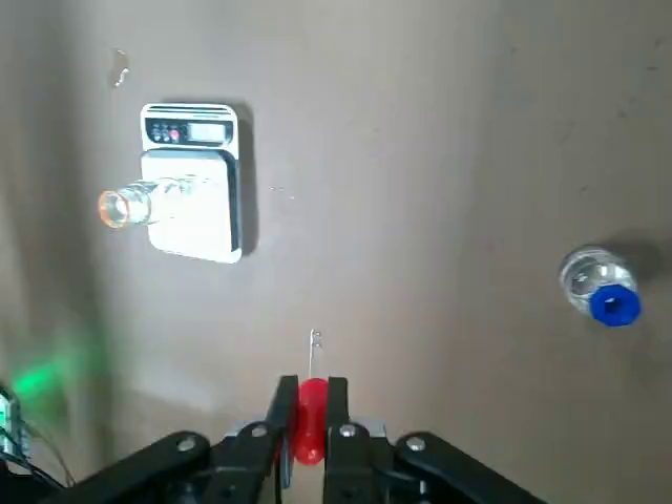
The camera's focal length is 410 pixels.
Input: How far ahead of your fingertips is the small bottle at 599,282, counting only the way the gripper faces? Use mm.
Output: 204 mm
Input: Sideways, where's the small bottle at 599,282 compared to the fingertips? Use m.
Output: right 0.239 m
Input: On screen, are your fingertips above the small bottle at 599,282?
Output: no
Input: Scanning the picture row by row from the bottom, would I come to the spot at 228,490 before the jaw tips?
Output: yes
